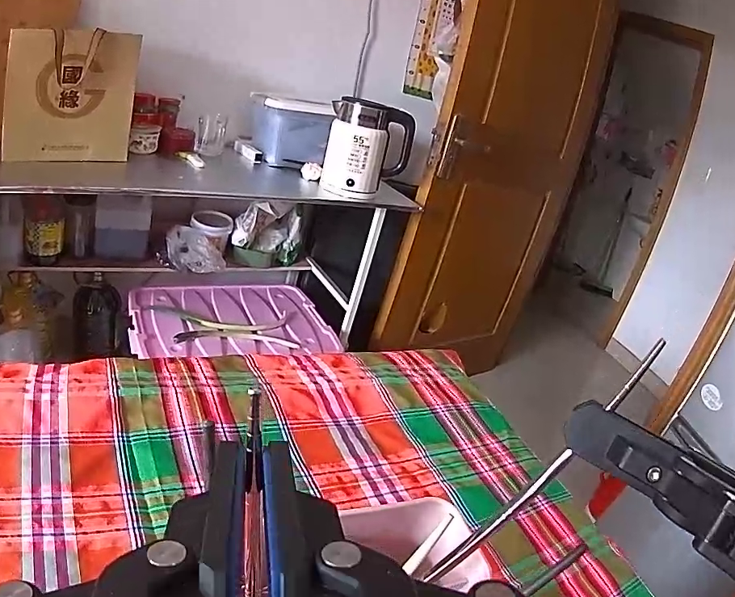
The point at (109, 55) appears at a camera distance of 0.92m.
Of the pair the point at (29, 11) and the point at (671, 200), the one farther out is the point at (671, 200).
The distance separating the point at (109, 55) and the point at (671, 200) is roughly 2.81m.
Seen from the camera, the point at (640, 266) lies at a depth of 2.67m.
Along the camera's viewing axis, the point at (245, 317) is 1.35m out.
